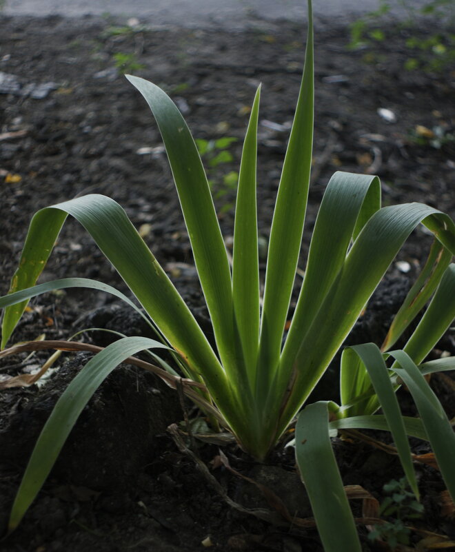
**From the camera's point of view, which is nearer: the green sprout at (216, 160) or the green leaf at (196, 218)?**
green leaf

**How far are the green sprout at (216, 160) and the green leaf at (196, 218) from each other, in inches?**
18.1

